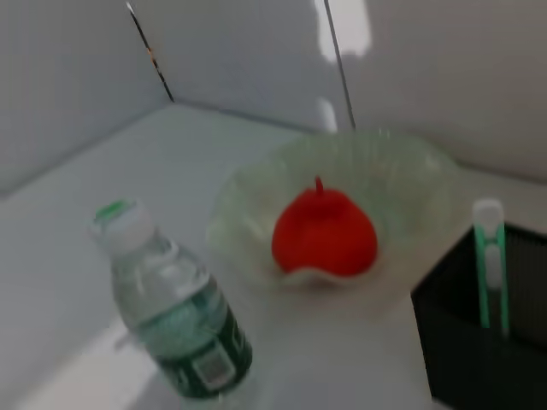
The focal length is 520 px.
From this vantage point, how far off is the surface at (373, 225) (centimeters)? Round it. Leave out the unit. 50
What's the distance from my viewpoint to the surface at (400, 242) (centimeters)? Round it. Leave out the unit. 47
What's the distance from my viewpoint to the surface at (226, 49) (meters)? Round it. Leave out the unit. 0.67
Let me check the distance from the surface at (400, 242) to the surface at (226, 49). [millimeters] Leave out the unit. 355
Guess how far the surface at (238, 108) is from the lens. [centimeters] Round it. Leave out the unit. 74
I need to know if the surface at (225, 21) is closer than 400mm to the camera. no
